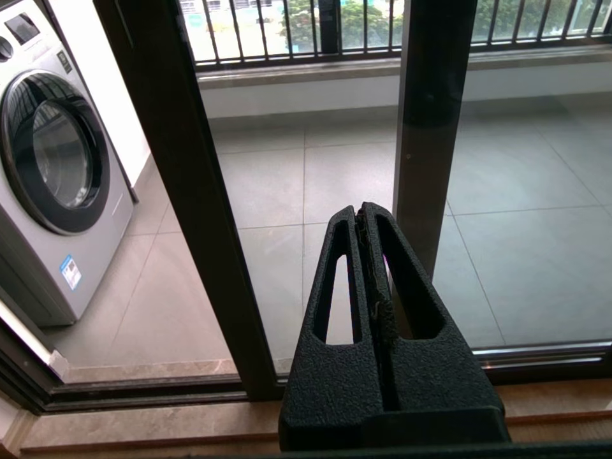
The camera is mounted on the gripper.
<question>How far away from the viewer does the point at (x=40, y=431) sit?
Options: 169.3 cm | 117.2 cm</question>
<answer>117.2 cm</answer>
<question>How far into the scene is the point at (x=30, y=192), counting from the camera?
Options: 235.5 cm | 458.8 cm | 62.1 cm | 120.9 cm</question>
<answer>120.9 cm</answer>
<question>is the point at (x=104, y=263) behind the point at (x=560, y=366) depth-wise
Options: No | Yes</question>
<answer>Yes</answer>
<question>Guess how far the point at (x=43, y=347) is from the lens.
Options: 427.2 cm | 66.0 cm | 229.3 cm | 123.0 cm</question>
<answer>123.0 cm</answer>
